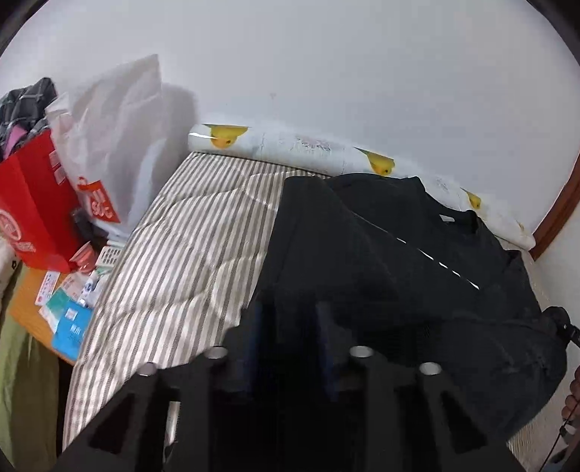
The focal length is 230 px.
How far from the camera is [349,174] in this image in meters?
0.304

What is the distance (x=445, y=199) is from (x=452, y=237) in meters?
0.103

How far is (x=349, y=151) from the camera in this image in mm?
335

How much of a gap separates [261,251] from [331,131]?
9.51 inches

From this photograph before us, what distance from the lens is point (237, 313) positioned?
0.176m

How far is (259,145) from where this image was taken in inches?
12.42

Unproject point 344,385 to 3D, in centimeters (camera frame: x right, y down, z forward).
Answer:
(1.8, 4.8, 6.2)

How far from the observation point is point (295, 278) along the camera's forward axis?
16.6cm

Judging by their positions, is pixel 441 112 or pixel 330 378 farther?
pixel 441 112

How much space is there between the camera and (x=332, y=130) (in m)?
0.345

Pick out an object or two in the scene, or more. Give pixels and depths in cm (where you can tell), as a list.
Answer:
- red bag (31, 214)
- white shopping bag (114, 138): 23.4 cm
- striped mattress (178, 244): 20.9 cm
- black sweatshirt (385, 252): 22.6 cm

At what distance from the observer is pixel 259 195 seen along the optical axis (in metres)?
0.281

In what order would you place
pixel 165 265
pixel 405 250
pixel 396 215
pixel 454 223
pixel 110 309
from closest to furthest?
pixel 110 309 → pixel 165 265 → pixel 405 250 → pixel 396 215 → pixel 454 223

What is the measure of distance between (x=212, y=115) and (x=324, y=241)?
293 mm

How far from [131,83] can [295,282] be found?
33.0 centimetres

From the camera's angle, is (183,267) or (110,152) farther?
(110,152)

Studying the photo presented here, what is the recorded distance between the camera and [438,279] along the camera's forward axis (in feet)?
0.720

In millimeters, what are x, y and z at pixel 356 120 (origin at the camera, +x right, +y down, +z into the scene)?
(106, -187, 329)
